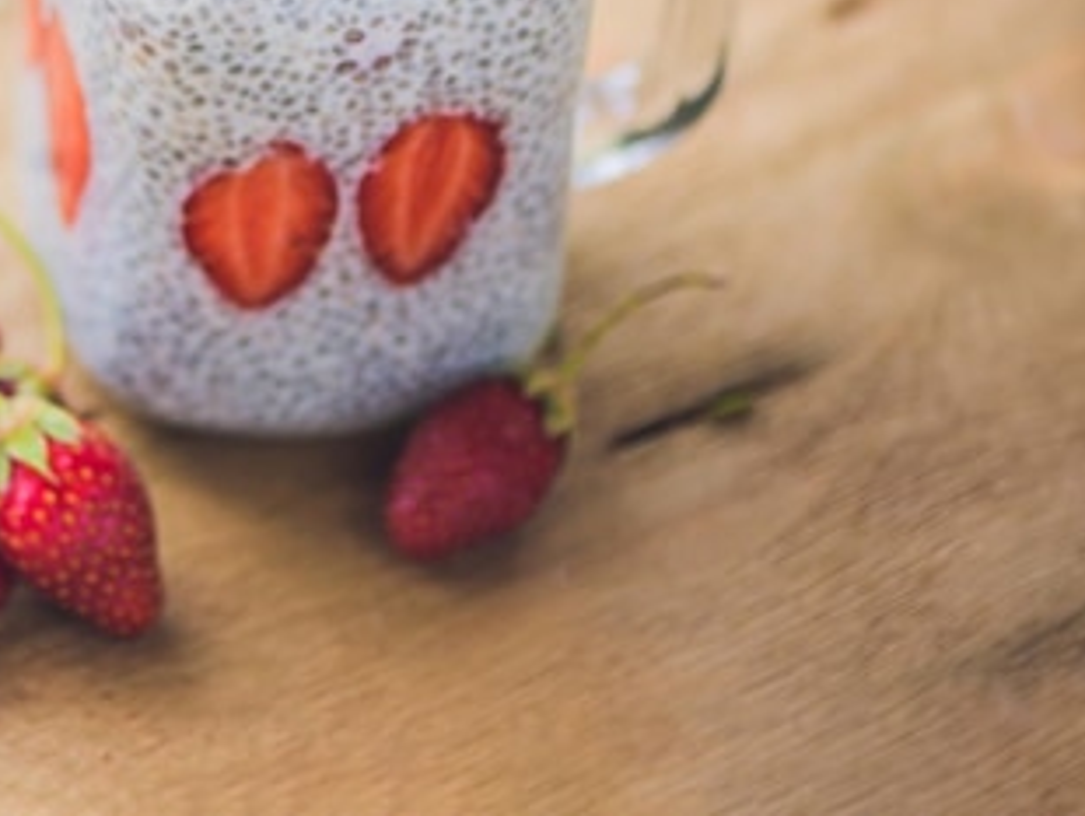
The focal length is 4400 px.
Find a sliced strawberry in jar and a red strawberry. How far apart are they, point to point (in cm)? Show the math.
Sliced strawberry in jar: pixel (260, 225), depth ≈ 62.3 cm
Red strawberry: pixel (57, 488), depth ≈ 61.4 cm
Difference across the image ≈ 4.6 cm
Depth difference = 62.3 − 61.4 = 0.9 cm
Total distance = √(difference across the image² + depth difference²) = √(4.6² + 0.9²) = 4.7 cm
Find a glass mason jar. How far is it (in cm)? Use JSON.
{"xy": [341, 33], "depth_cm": 59.5}
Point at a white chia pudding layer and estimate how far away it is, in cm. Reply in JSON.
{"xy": [292, 78], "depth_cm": 60.1}
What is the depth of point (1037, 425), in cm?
65.5
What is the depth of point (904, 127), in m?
0.695
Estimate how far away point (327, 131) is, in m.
0.608
